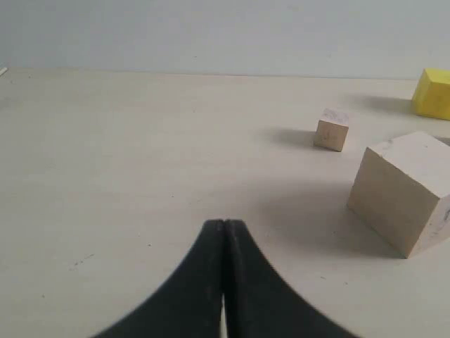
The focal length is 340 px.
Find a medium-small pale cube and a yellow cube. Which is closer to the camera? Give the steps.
Medium-small pale cube: at (332, 130), depth: about 46.1 cm
Yellow cube: at (432, 94), depth: about 54.4 cm
Comparison: 46.1 < 54.4
Closer: medium-small pale cube
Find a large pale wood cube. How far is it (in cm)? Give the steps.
Position in the image: (401, 190)
Edge pixels: (398, 137), (398, 250)
Span in the image = 250 - 137 = 113 px
Physical span: about 11.0 cm
Distance from the camera = focal length * physical span / span in the image = 340 * 11.0 / 113 = 33.1 cm
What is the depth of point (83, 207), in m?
0.367
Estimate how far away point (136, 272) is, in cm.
30.7
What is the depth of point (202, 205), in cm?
37.6
